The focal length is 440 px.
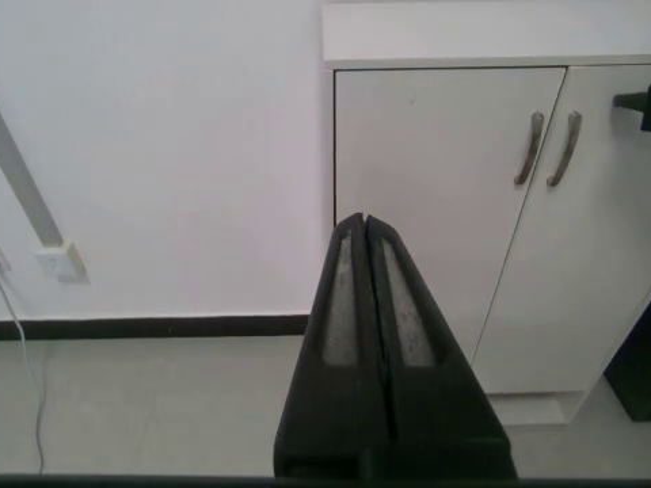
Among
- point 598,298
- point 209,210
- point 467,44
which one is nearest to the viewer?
point 467,44

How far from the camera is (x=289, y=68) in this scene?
70.6 centimetres

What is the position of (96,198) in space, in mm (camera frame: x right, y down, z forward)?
(-434, -86, 849)

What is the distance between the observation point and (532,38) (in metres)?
0.468

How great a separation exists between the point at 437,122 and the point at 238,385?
0.757 meters

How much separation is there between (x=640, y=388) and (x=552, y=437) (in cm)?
19.6

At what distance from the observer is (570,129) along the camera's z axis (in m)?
0.486

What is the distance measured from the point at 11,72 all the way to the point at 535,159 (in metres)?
0.775

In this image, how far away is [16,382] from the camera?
3.324 feet

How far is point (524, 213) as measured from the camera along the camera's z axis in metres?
0.562

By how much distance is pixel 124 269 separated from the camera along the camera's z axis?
3.163 ft

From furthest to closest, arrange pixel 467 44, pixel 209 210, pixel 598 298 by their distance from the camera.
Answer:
1. pixel 209 210
2. pixel 598 298
3. pixel 467 44

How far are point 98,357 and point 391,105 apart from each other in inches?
37.28

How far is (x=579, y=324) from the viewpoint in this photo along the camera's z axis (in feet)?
2.316

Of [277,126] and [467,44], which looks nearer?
[467,44]

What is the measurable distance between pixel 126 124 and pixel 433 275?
0.562m

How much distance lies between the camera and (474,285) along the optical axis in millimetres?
642

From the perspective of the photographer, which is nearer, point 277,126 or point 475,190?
point 475,190

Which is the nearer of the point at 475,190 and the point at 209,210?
the point at 475,190

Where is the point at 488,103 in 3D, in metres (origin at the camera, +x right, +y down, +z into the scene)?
(0.170, -0.146, 0.465)

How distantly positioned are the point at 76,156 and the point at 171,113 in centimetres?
20.1

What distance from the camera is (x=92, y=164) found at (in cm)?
80.5

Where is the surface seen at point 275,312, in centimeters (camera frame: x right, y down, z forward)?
(-11.8, 16.2, 106.2)
